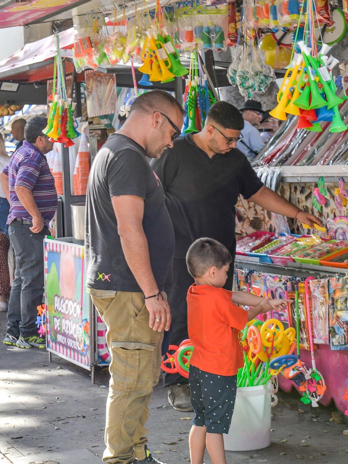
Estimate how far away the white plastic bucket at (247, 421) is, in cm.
406.2
